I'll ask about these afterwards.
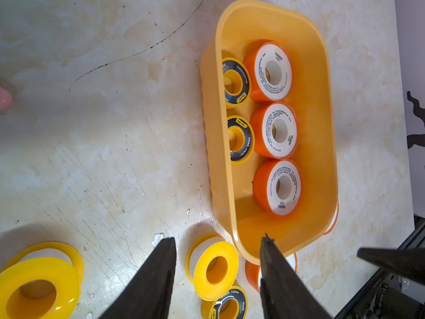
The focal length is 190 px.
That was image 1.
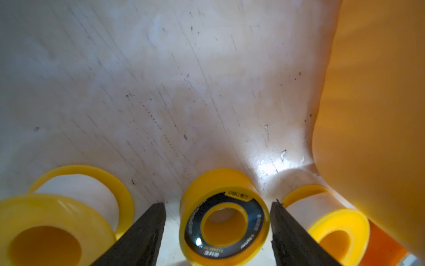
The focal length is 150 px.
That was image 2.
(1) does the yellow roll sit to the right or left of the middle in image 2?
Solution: right
